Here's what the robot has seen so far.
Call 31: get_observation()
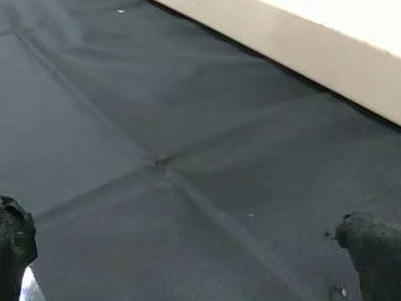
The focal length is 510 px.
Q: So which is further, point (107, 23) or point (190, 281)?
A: point (107, 23)
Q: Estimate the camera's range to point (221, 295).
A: approx. 0.187 m
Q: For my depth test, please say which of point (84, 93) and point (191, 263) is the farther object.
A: point (84, 93)
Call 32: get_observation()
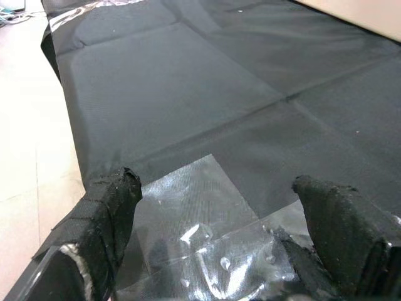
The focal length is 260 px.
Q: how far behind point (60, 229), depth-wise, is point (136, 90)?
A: approx. 0.157 m
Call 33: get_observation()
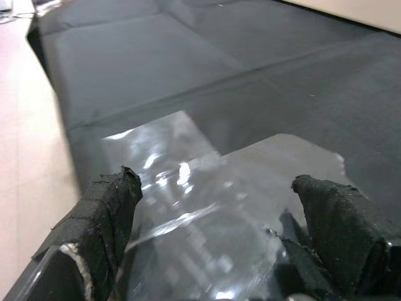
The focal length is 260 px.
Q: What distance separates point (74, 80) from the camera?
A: approx. 0.217 m
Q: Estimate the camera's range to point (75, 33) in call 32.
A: approx. 0.317 m
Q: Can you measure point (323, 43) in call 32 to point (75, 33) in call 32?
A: approx. 0.291 m
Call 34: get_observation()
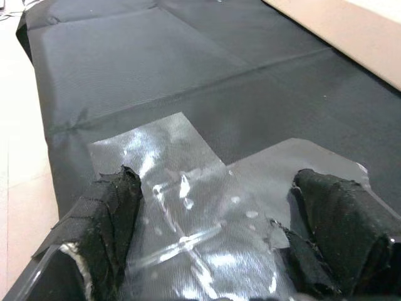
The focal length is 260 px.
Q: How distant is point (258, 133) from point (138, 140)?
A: approx. 0.066 m
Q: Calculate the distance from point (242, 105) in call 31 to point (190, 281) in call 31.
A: approx. 0.123 m
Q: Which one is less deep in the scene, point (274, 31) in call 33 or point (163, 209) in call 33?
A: point (163, 209) in call 33
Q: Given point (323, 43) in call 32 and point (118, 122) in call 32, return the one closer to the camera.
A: point (118, 122) in call 32
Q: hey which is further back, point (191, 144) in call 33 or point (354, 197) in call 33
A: point (191, 144) in call 33
